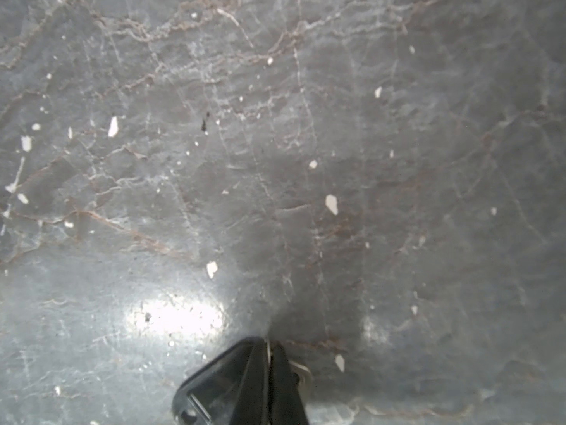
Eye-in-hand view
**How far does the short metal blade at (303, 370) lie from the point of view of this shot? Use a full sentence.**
From the lens, the short metal blade at (303, 370) is about 10.2 centimetres away.

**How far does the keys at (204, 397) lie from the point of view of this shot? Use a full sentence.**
From the lens, the keys at (204, 397) is about 10.0 centimetres away.

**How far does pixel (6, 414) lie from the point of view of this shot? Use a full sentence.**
From the lens, pixel (6, 414) is about 11.1 centimetres away.

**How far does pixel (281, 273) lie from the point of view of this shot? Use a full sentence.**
From the lens, pixel (281, 273) is about 9.8 centimetres away.

